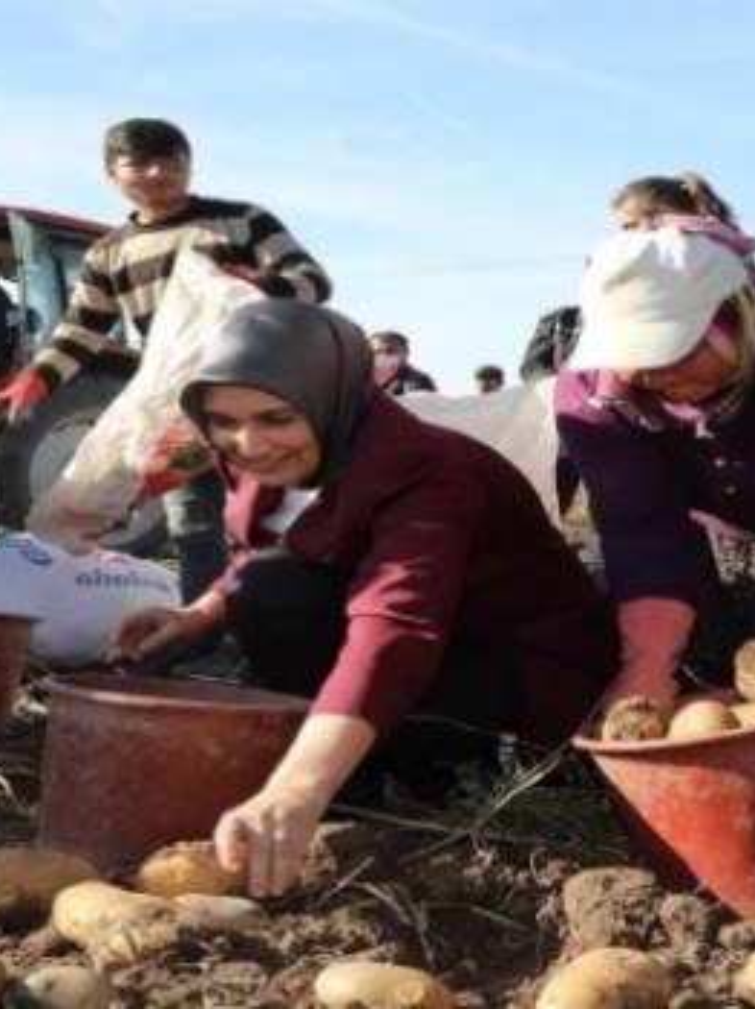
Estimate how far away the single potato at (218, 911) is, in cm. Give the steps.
Endpoints: (176, 911), (264, 916)
True span ~ 10.6 cm
Span in pixels = sqrt((264 - 176)**2 + (916 - 911)**2) = 88 px
Focal length ~ 1970 px
Depth = focal length * true span / span in pixels = 1970 * 10.6 / 88 = 237.3 cm
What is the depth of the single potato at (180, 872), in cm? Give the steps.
Endpoints: (133, 882), (239, 878)
True span ~ 13.3 cm
Span in pixels = sqrt((239 - 133)**2 + (882 - 878)**2) = 106 px
Depth = focal length * true span / span in pixels = 1970 * 13.3 / 106 = 247.2 cm
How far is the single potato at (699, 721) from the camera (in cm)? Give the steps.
Endpoints: (667, 733), (739, 723)
True span ~ 9.1 cm
Span in pixels = sqrt((739 - 667)**2 + (733 - 723)**2) = 73 px
Depth = focal length * true span / span in pixels = 1970 * 9.1 / 73 = 245.6 cm
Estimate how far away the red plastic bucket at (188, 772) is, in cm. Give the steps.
Endpoints: (44, 718), (304, 718)
True span ~ 35.5 cm
Span in pixels = 304 - 44 = 260 px
Depth = focal length * true span / span in pixels = 1970 * 35.5 / 260 = 269.0 cm
